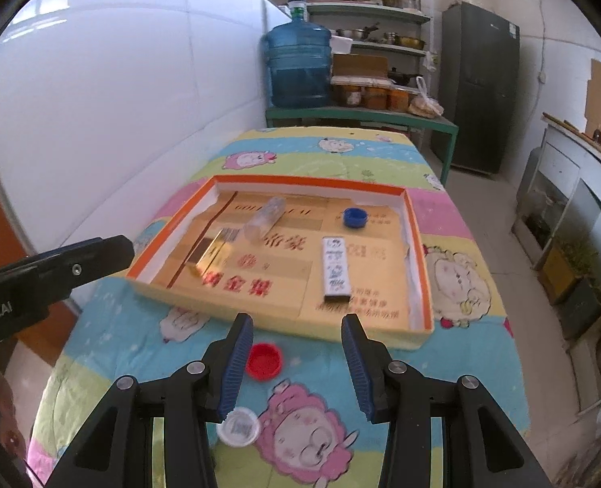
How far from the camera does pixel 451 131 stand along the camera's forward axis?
2.684 feet

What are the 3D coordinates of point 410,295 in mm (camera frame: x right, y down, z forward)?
(109, 51, 226)

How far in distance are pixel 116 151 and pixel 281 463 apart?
1.367 feet

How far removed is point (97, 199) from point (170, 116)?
22.3cm

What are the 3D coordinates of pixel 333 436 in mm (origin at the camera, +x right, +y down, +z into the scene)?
(24, 137, 137)

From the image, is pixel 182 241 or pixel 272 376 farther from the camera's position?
pixel 182 241

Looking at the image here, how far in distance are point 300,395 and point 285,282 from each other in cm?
11.4

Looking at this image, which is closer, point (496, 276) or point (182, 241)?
point (182, 241)

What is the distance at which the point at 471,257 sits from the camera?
0.869ft

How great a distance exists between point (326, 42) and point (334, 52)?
302mm

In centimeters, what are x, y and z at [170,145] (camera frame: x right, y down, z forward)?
(-24.5, -19.0, 40.0)

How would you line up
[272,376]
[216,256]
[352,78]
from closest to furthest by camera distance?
[272,376], [216,256], [352,78]

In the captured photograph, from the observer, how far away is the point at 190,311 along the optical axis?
21.9 centimetres

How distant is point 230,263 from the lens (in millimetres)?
269

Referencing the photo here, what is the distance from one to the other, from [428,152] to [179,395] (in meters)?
2.442

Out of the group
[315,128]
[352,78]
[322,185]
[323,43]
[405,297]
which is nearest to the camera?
[405,297]

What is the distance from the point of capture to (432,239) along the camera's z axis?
293mm

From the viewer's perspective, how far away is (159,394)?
6.1 cm

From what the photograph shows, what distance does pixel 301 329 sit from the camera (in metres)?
0.191

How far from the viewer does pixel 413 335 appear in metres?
0.169

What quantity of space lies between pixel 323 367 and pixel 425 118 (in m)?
1.046

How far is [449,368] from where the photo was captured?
16.7 cm
